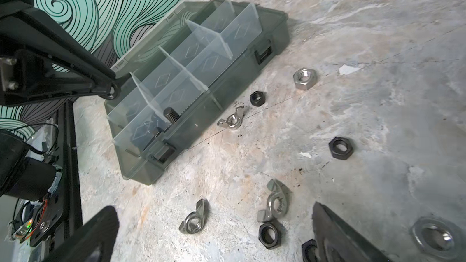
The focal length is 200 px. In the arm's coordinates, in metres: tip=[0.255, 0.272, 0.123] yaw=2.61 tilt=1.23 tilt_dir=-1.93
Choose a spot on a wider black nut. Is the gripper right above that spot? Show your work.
Wider black nut: pixel (269, 235)
Spot straight below the gripper: (267, 247)
Offset right in the picture ≈ 0.002 m
Offset up in the picture ≈ 0.010 m
Picture right, in the arm's axes = (cos(yaw), sin(yaw)) = (cos(2.61), sin(2.61)) = (-0.862, 0.507)
Picture up, in the arm's axes = (-sin(yaw), cos(yaw)) = (-0.507, -0.862)
Move = offset right * picture right + offset up * picture up = 0.002 * (-0.862, 0.507) + 0.010 * (-0.507, -0.862) = (-0.007, -0.008) m
New position = tip + move = (0.255, 0.272) + (-0.007, -0.008) = (0.248, 0.264) m
Length of the move = sqrt((-0.007)^2 + (-0.008)^2) = 0.011 m
Lined up (within 0.02 m)? 0.011 < 0.02, so yes
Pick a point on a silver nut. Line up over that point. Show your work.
Silver nut: pixel (304, 76)
Spot straight below the gripper: (267, 247)
Offset right in the picture ≈ 0.081 m
Offset up in the picture ≈ 0.168 m
Picture right, in the arm's axes = (cos(yaw), sin(yaw)) = (cos(2.61), sin(2.61)) = (-0.862, 0.507)
Picture up, in the arm's axes = (-sin(yaw), cos(yaw)) = (-0.507, -0.862)
Move = offset right * picture right + offset up * picture up = 0.081 * (-0.862, 0.507) + 0.168 * (-0.507, -0.862) = (-0.155, -0.104) m
New position = tip + move = (0.255, 0.272) + (-0.155, -0.104) = (0.100, 0.168) m
Length of the move = sqrt((-0.155)^2 + (-0.104)^2) = 0.187 m
Already lined up (within 0.02 m)? 0.187 >= 0.02, so no
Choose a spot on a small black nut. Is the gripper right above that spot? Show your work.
Small black nut: pixel (339, 154)
Spot straight below the gripper: (267, 247)
Offset right in the picture ≈ 0.080 m
Offset up in the picture ≈ 0.062 m
Picture right, in the arm's axes = (cos(yaw), sin(yaw)) = (cos(2.61), sin(2.61)) = (-0.862, 0.507)
Picture up, in the arm's axes = (-sin(yaw), cos(yaw)) = (-0.507, -0.862)
Move = offset right * picture right + offset up * picture up = 0.080 * (-0.862, 0.507) + 0.062 * (-0.507, -0.862) = (-0.100, -0.013) m
New position = tip + move = (0.255, 0.272) + (-0.100, -0.013) = (0.155, 0.259) m
Length of the move = sqrt((-0.100)^2 + (-0.013)^2) = 0.101 m
Lined up (within 0.02 m)? 0.101 >= 0.02, so no
